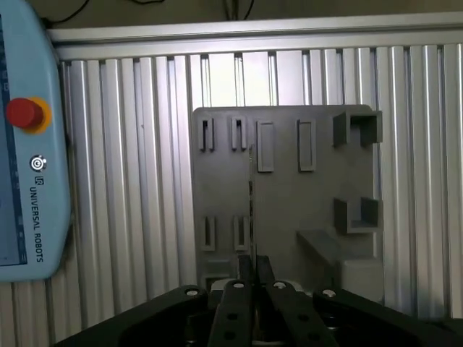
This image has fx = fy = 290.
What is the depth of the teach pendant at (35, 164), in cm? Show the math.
Physical size ~ 27.8 cm
Opposite edges: (35, 14), (35, 279)
Apparent size = 279 - 14 = 265 px
Depth = focal length * physical size / apparent size = 290 * 27.8 / 265 = 30.4 cm
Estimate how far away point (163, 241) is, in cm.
33.6
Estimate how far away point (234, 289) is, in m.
0.105
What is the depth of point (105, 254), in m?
0.335
